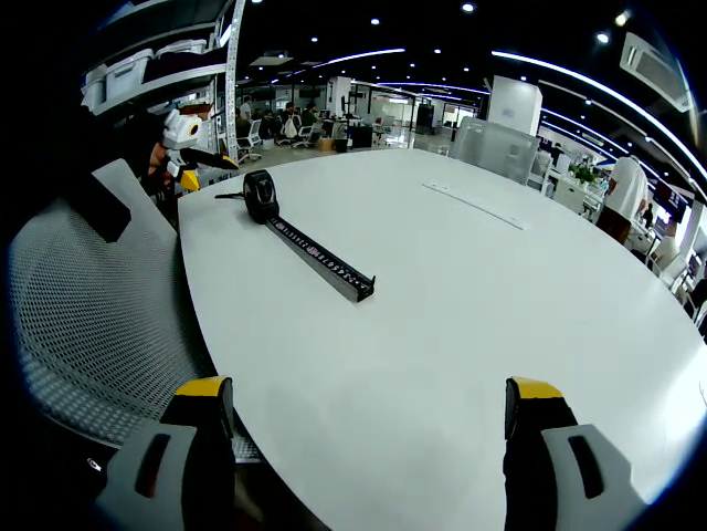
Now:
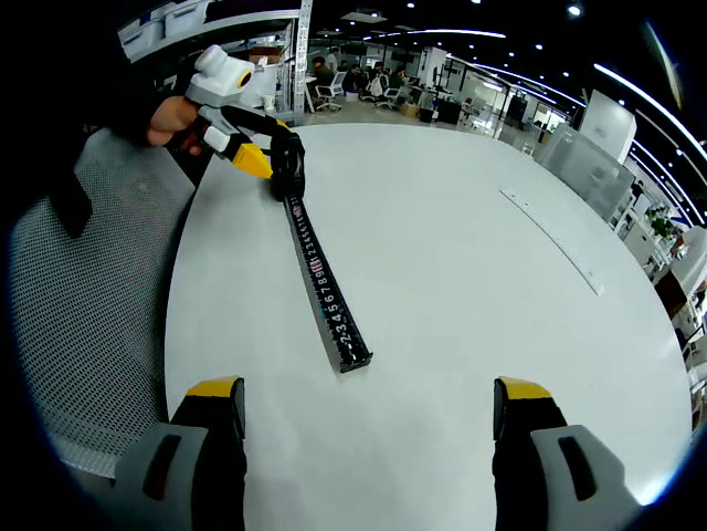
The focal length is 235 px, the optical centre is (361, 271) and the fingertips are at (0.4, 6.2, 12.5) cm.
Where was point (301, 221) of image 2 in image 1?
[287, 231]
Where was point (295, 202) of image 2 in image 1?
[275, 221]
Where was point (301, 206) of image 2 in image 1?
[282, 222]
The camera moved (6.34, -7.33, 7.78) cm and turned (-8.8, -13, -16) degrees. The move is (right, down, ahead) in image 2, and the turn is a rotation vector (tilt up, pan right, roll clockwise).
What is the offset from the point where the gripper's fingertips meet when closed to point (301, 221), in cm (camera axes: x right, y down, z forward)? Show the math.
Same point in image 1: (287, 231)
Lens distortion: small
Without the rotation = (287, 231) rotated by (8.8, 13, 16) degrees = (359, 183)
Disparity in x = 359 - 301 = 58 px
Pixels from centre = 359 - 361 = -2 px
Depth = (focal length * move right - pixels from centre * move ahead) / disparity = (235 * 6.34 - (-2) * 7.78) / 58 = (1489.9 - (-15.56)) / 58 = 1505.46 / 58 = 26.0 cm
Right of the camera ~ -7.0 cm
Down from the camera ~ -5.8 cm
From the fingertips = (right, down, depth) - fingertips = (-7.0, -5.8, 26.0) - (0.4, 6.2, 12.5) = (-7.4, -12.0, 13.5) cm
Is that point where the fingertips would close? no
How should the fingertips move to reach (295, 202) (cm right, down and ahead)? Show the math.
Same point in image 1: (275, 221)
Lens distortion: small
Without the rotation = (275, 221) rotated by (8.8, 13, 16) degrees = (350, 171)
Disparity in x = 350 - 295 = 55 px
Pixels from centre = 350 - 361 = -11 px
Depth = (focal length * move right - pixels from centre * move ahead) / disparity = (235 * 6.34 - (-11) * 7.78) / 55 = (1489.9 - (-85.58)) / 55 = 1575.48 / 55 = 28.6 cm
Right of the camera ~ -8.6 cm
Down from the camera ~ -8.9 cm
From the fingertips = (right, down, depth) - fingertips = (-8.6, -8.9, 28.6) - (0.4, 6.2, 12.5) = (-9.0, -15.1, 16.1) cm
Is that point where the fingertips would close? no
